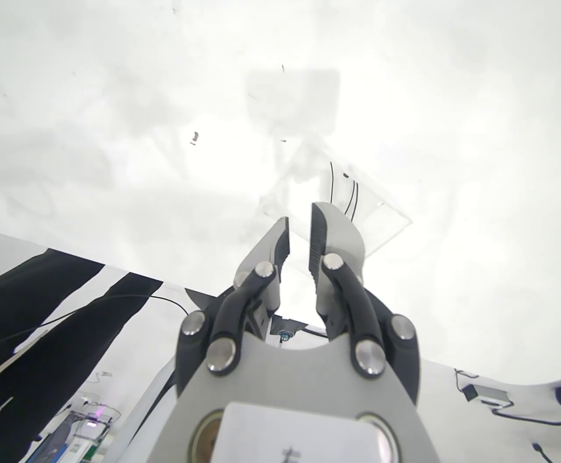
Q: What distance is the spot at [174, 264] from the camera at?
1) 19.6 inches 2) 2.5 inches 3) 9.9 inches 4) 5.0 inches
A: 3)
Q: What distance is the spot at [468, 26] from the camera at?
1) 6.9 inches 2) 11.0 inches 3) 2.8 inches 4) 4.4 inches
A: 4)
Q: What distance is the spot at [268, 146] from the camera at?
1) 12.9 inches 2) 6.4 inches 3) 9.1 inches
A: 2)
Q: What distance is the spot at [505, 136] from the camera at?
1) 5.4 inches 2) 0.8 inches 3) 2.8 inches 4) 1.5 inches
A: 1)
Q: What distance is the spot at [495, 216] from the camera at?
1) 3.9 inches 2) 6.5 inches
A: 2)
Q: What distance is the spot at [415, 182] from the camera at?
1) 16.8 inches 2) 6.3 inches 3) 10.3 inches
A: 2)
